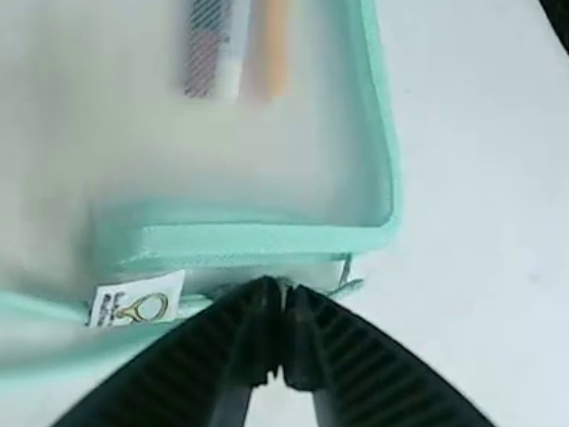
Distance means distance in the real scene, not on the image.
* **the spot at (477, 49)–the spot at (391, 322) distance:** 18.5cm
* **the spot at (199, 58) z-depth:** 28.2cm
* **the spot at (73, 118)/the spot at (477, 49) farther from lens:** the spot at (477, 49)
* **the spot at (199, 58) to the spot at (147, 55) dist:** 2.3cm
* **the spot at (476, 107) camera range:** 37.9cm
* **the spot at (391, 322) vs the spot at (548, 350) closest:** the spot at (391, 322)
